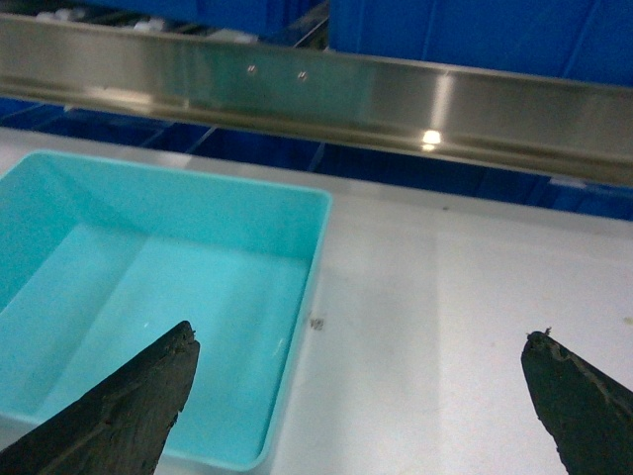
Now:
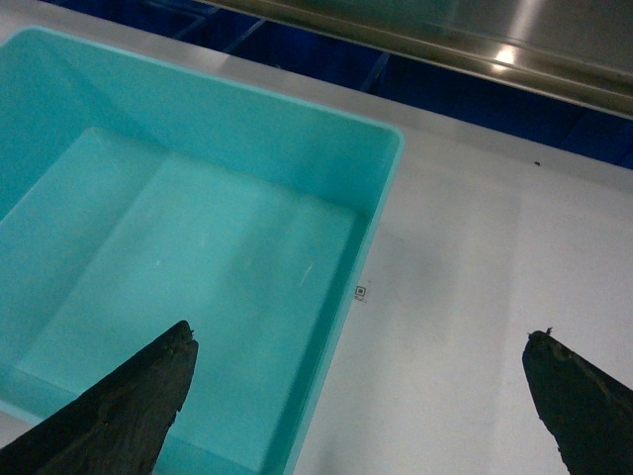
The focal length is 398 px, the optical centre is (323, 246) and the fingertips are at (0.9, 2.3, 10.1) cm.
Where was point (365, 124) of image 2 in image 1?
[302, 191]
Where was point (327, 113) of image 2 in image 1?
[273, 187]
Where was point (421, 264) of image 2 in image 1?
[365, 295]
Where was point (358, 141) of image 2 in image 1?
[298, 205]
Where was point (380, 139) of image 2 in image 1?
[314, 201]
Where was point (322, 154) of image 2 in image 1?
[273, 220]
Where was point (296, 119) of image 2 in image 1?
[250, 195]
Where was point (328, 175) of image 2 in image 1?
[280, 235]
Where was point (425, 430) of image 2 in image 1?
[385, 423]
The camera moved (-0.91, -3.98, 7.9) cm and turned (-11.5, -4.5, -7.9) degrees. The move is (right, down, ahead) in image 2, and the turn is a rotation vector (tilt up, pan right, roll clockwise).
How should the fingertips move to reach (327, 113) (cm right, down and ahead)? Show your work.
In image 1: (273, 187)
Lens distortion: small
Corrected for the turn = (273, 187) rotated by (11.5, 4.5, 7.9) degrees = (317, 98)
Shift in y = 98 - 113 = -15 px
Pixels from centre = 98 - 246 = -148 px
Depth = (focal length * move down - pixels from centre * move ahead) / shift = (398 * (-3.98) - (-148) * 7.9) / (-15) = (-1584.04 - (-1169.2)) / (-15) = -414.84 / (-15) = 27.7 cm
Right of the camera = (x - centre x) * depth / focal length = (327 - 323) * 27.7 / 398 = 0.3 cm
Down from the camera = (y - centre y) * depth / focal length = (113 - 246) * 27.7 / 398 = -9.3 cm
From the fingertips = (right, down, depth) - fingertips = (0.3, -9.3, 27.7) - (0.9, 2.3, 10.1) = (-0.6, -11.6, 17.6) cm
Would closing now pinch that exact spot? no
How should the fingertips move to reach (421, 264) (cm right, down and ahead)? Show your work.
In image 1: (365, 295)
Lens distortion: small
Corrected for the turn = (365, 295) rotated by (11.5, 4.5, 7.9) degrees = (395, 223)
Shift in y = 223 - 264 = -41 px
Pixels from centre = 223 - 246 = -23 px
Depth = (focal length * move down - pixels from centre * move ahead) / shift = (398 * (-3.98) - (-23) * 7.9) / (-41) = (-1584.04 - (-181.7)) / (-41) = -1402.34 / (-41) = 34.2 cm
Right of the camera = (x - centre x) * depth / focal length = (421 - 323) * 34.2 / 398 = 8.4 cm
Down from the camera = (y - centre y) * depth / focal length = (264 - 246) * 34.2 / 398 = 1.5 cm
From the fingertips = (right, down, depth) - fingertips = (8.4, 1.5, 34.2) - (0.9, 2.3, 10.1) = (7.5, -0.8, 24.1) cm
Would closing now pinch that exact spot? no
